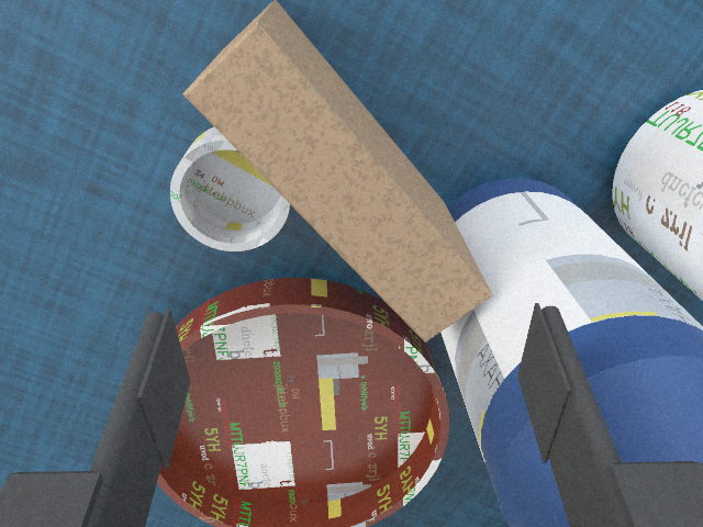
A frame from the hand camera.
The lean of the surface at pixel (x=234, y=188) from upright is 90°.
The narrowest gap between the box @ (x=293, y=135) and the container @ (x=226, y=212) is 0.3 inches.
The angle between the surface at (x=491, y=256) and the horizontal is 90°.
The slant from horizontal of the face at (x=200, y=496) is 89°.
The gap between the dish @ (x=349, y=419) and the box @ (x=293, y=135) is 1.1 inches.
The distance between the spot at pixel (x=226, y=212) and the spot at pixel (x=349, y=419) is 4.6 inches.
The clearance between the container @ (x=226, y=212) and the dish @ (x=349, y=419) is 1.0 inches.
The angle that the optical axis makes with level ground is 62°.
